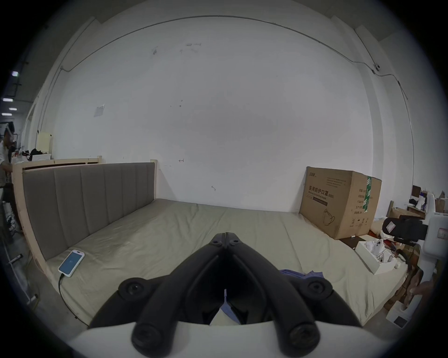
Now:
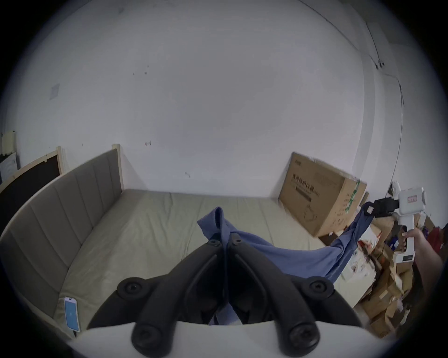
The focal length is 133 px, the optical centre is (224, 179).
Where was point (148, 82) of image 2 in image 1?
[182, 113]
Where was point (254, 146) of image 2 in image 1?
[270, 162]
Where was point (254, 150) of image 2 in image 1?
[271, 167]
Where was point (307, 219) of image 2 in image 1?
[326, 224]
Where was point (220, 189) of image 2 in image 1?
[242, 203]
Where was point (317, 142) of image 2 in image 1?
[328, 155]
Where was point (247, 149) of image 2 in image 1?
[264, 165]
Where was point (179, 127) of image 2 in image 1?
[207, 148]
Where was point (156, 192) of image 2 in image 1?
[184, 203]
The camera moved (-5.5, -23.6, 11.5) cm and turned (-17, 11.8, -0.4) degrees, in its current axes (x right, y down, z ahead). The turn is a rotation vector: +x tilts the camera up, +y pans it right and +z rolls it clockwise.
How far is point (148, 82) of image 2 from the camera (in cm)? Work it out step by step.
Same point in image 1: (182, 113)
Lens distortion: too large to triangulate
Estimated depth ≈ 69.0 cm
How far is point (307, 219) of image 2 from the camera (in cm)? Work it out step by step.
Same point in image 1: (326, 224)
Lens distortion: too large to triangulate
Estimated depth ≈ 89.3 cm
